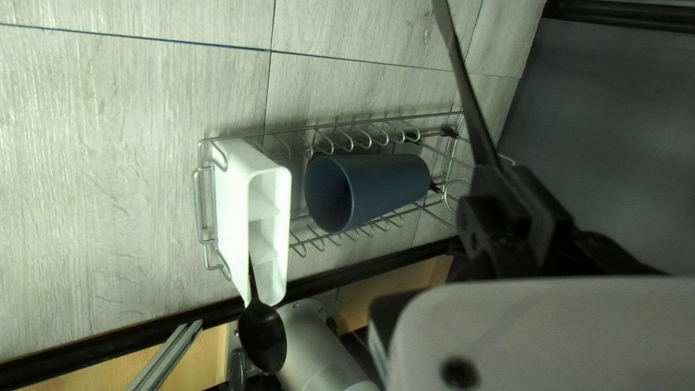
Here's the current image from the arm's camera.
more distant: the dark blue cup near x=364, y=190 or the dark spoon near x=262, y=331: the dark blue cup
the spot at x=144, y=277 depth estimate: 42.3 centimetres
camera range gap the spot at x=140, y=278 over the spot at x=115, y=175: 6.0 centimetres
depth excess of the spot at x=226, y=370 over the spot at x=534, y=250: 43.5 centimetres
the spot at x=618, y=98 depth from viewpoint: 58.8 centimetres
camera range to the spot at x=550, y=243: 12.4 centimetres
